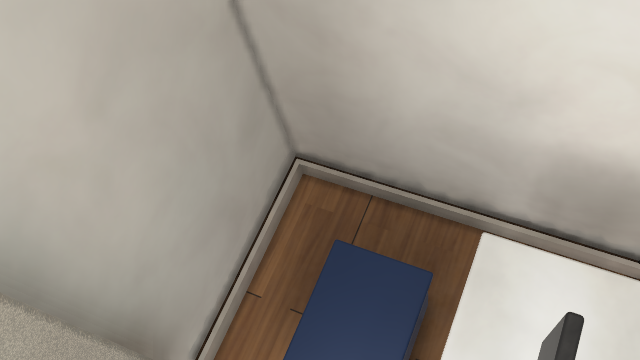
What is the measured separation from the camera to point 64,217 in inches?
53.74

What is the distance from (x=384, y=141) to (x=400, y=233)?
0.427 meters

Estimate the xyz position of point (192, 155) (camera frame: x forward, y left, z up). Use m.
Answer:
(1.806, 0.400, 0.077)

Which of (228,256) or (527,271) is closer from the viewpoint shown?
(527,271)

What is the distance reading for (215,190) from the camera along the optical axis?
201.0cm

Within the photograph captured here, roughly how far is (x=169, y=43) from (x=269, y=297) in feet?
3.817

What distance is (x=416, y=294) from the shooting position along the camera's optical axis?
74.34 inches

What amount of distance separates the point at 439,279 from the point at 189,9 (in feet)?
4.461

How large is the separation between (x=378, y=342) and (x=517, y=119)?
2.668 ft

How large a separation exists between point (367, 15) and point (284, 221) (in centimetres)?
113.0

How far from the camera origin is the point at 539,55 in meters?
1.436

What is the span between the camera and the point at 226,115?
6.329ft

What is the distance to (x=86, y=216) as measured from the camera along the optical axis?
143.5cm

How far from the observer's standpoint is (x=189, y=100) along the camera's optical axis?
170.3cm

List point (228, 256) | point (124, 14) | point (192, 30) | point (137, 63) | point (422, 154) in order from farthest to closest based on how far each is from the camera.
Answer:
point (228, 256) → point (422, 154) → point (192, 30) → point (137, 63) → point (124, 14)

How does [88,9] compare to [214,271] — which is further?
[214,271]

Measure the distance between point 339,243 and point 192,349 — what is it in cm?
72.8

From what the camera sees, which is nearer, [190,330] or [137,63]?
[137,63]

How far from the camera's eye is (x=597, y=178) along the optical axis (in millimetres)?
1797

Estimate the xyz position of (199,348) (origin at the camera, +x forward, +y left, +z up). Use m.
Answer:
(2.262, 0.473, -0.662)

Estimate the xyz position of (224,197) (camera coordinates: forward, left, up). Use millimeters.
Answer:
(2087, 346, -63)

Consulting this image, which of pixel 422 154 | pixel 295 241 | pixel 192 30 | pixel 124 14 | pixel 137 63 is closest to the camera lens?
pixel 124 14

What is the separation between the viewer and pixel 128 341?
1777 mm
